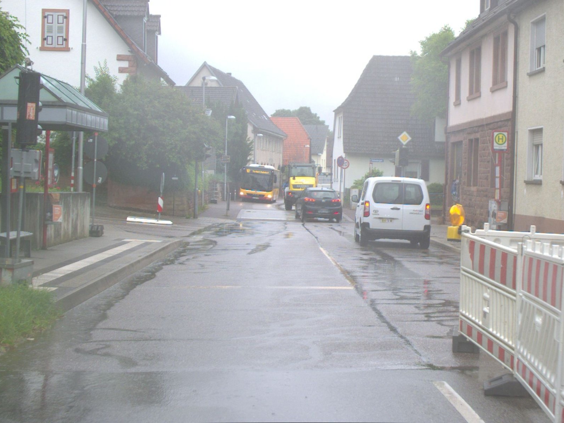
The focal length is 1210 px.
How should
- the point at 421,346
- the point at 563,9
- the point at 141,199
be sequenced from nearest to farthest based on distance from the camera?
the point at 421,346 < the point at 563,9 < the point at 141,199

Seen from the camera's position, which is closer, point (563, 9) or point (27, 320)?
point (27, 320)

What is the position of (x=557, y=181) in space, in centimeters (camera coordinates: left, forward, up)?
(-689, 3017, 76)

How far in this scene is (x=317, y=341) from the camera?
1188cm

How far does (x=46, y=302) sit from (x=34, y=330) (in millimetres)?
1093

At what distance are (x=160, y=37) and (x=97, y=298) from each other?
40992 mm

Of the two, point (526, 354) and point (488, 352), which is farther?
point (488, 352)

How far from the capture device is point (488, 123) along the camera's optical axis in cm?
3970

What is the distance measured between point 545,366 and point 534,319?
2.86ft

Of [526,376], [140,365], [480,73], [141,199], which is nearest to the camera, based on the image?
[526,376]

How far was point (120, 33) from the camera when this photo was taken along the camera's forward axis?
48775mm

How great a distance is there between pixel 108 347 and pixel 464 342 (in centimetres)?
346

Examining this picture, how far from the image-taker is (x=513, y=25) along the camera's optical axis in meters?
36.4

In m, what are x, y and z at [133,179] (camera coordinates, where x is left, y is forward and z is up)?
(5.80, 47.31, 1.23)

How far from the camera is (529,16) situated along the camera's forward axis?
34.0 metres

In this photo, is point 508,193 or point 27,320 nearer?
point 27,320

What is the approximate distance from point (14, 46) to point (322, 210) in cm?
2547

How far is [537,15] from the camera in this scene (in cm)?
3287

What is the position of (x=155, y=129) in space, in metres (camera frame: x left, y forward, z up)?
(4.73, 45.33, 3.04)

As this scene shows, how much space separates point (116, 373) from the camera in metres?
10.3

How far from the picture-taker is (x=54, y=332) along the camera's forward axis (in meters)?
13.0

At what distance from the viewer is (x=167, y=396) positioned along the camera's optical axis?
29.0 feet

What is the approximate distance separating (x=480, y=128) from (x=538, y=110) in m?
8.75
